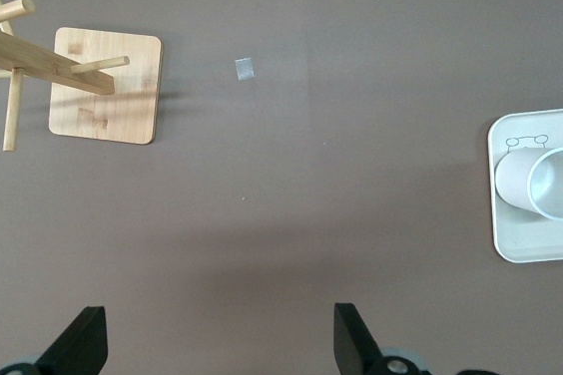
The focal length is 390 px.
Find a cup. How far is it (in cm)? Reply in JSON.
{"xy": [528, 178], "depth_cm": 48.4}
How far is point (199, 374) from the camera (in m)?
0.611
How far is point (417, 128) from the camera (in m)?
0.565
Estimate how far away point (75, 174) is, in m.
0.596
